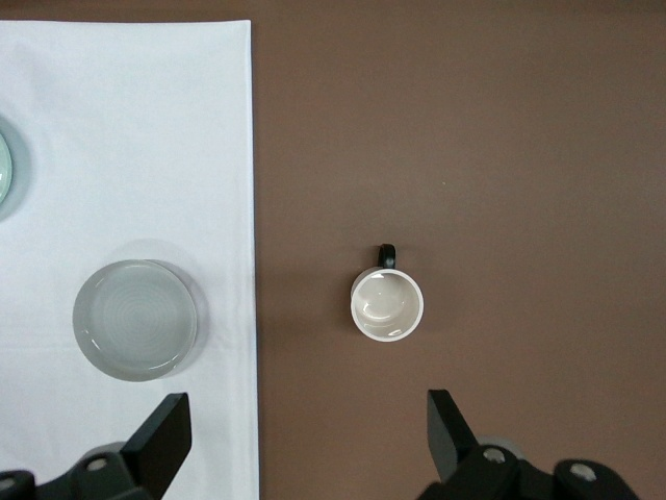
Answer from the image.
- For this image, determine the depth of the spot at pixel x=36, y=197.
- 59.7 cm
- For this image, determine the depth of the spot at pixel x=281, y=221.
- 59.7 cm
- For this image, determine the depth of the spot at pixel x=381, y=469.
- 62.0 cm
